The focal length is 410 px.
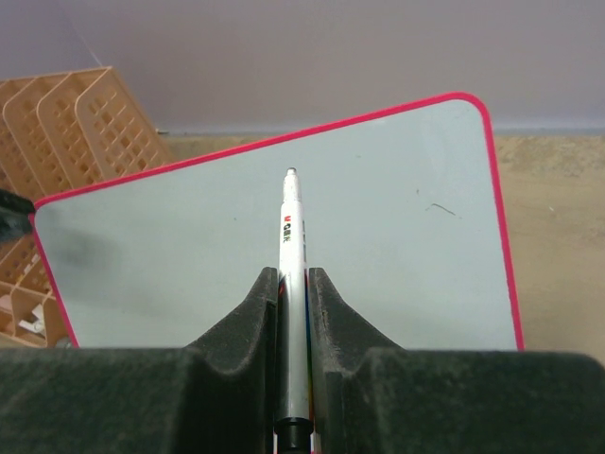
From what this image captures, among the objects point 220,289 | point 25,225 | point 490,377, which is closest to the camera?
point 490,377

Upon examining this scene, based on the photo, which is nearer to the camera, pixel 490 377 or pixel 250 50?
pixel 490 377

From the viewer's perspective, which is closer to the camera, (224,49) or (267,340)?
(267,340)

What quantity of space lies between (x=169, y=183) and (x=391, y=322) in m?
0.22

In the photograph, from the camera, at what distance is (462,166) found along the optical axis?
1.025ft

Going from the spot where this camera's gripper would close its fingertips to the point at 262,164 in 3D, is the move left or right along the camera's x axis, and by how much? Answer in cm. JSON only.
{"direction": "left", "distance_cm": 3.0}

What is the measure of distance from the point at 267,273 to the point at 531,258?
44.8 cm

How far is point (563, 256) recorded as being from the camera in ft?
1.55

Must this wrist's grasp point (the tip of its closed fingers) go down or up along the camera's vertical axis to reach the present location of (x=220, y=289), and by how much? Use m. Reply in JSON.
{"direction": "down", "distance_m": 0.039}

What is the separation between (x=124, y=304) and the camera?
0.39 metres

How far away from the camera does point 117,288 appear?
1.265 ft

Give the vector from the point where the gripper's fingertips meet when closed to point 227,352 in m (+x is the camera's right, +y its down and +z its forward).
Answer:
(-0.011, 0.005, -0.075)

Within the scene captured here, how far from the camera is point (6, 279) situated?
26.39 inches

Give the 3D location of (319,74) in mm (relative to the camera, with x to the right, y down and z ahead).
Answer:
(29, -258, 698)

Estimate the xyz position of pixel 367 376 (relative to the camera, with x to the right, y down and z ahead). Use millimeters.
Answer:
(5, 12, 33)

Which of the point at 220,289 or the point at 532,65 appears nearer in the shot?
the point at 220,289

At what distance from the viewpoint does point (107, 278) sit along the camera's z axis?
38.6cm

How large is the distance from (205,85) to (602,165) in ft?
2.21

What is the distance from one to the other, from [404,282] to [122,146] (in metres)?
0.43

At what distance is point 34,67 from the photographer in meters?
0.75

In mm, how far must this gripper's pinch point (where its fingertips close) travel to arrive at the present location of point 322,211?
191

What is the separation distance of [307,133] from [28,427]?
31.3 cm

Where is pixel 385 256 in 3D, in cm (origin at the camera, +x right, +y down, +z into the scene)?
(6.7, 2.4, 33.5)

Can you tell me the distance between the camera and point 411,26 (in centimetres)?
58.4

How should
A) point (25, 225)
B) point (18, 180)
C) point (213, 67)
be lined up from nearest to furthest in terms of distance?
point (25, 225), point (18, 180), point (213, 67)

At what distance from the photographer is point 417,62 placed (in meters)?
0.62

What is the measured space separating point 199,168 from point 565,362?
0.34 m
